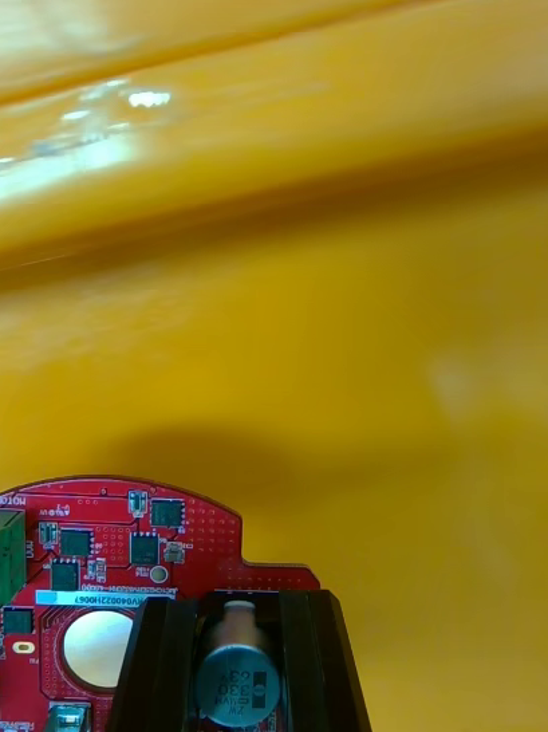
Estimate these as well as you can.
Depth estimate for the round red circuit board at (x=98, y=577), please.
Roughly 10.6 centimeters

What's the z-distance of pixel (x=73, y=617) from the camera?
Roughly 10.7 centimeters

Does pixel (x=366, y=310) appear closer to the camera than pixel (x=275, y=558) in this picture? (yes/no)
Yes

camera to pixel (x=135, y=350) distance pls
Roughly 13.1 centimeters

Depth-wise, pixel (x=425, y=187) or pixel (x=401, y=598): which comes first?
Pixel (x=425, y=187)

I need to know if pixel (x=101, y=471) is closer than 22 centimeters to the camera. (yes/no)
Yes

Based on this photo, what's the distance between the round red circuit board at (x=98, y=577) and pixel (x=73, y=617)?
Roughly 1.1 centimeters

